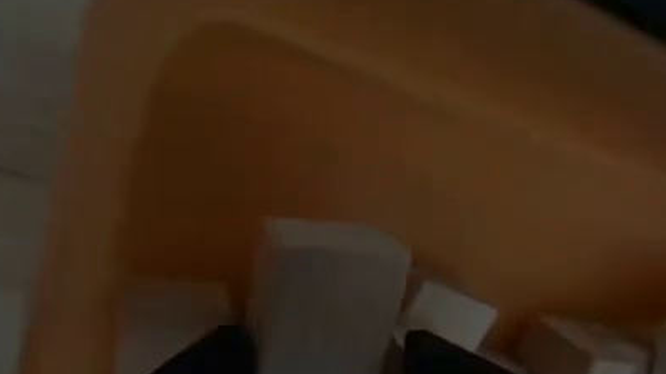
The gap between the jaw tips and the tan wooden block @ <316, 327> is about 1.1 centimetres.
